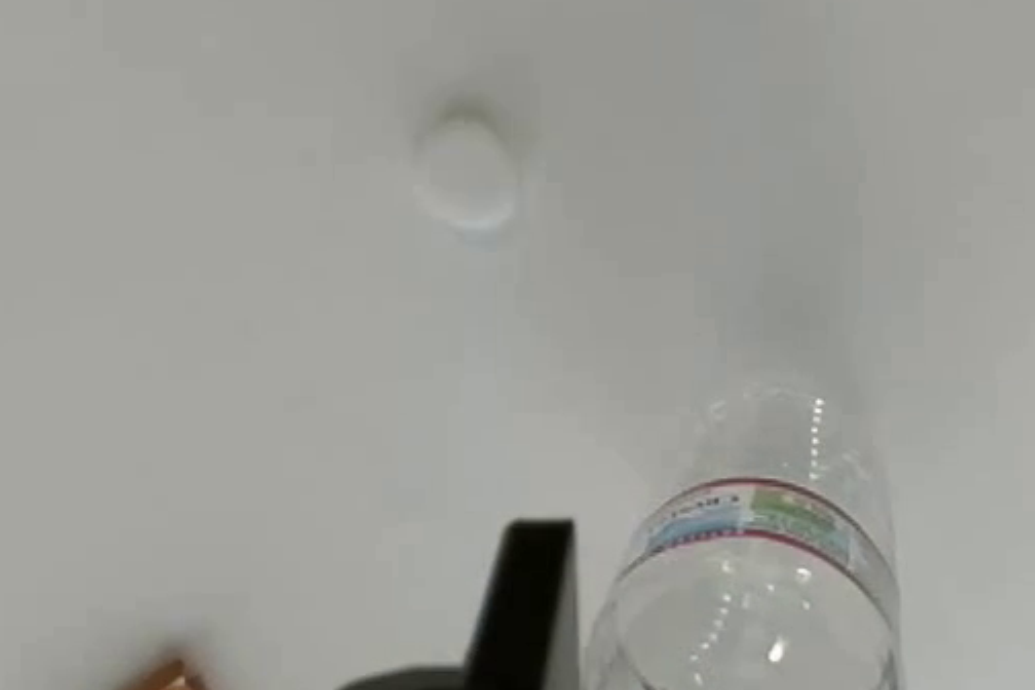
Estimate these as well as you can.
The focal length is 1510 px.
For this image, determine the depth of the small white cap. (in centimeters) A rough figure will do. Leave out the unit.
42
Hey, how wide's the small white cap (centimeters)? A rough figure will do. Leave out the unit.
3
